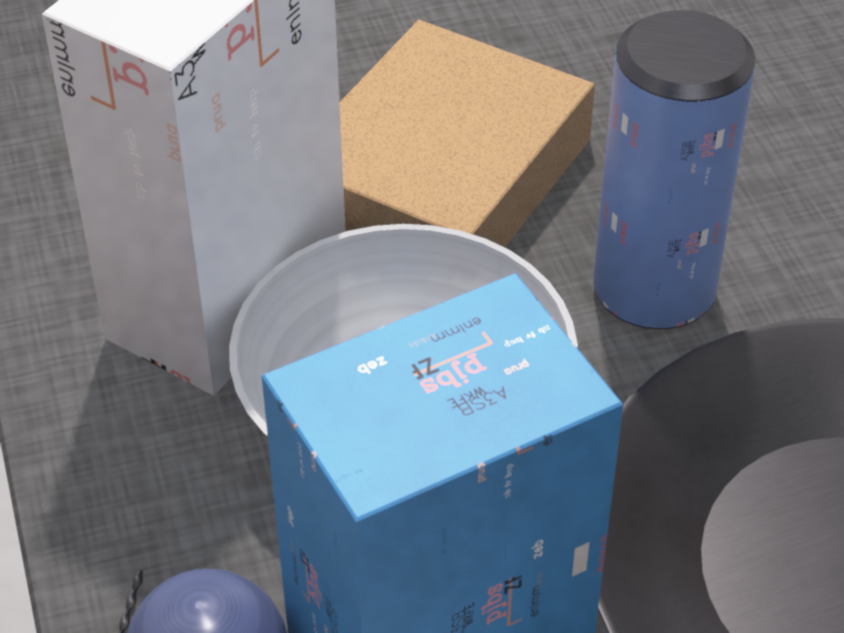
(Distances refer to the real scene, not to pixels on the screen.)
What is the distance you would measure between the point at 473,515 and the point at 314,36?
23.7 centimetres

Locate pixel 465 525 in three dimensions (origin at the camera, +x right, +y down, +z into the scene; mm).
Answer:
(13, 62, 531)

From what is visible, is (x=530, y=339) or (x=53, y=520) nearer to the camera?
(x=530, y=339)

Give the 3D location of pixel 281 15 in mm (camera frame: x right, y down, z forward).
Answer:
(-52, -111, 662)

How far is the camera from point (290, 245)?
743 millimetres

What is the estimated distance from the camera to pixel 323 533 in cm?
54.0

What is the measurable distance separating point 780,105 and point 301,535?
40.1 cm

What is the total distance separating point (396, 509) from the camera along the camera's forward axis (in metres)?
0.507

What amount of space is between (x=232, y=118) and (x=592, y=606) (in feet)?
0.721

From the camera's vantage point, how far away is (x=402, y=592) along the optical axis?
0.538 metres

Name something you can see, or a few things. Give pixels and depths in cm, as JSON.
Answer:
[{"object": "box", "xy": [196, 159], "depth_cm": 65.2}]

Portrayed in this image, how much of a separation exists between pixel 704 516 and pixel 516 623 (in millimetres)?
133

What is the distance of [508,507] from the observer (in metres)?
0.537

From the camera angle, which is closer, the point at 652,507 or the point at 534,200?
the point at 652,507

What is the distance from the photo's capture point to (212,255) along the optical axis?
691 millimetres

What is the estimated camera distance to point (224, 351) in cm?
73.1

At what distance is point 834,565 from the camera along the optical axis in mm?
677
